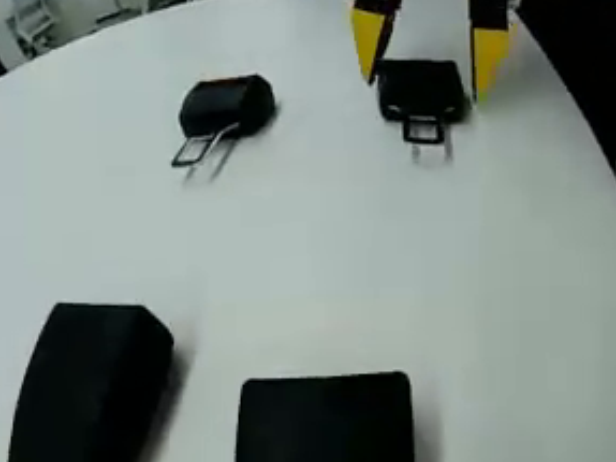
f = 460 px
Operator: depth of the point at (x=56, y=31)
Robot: 326.8 centimeters.
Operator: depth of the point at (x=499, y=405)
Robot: 13.2 centimeters.
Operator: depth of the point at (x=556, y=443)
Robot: 11.9 centimeters.
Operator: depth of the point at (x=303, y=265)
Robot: 18.8 centimeters.
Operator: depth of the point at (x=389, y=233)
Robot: 19.3 centimeters.
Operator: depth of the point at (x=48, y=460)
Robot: 11.8 centimeters.
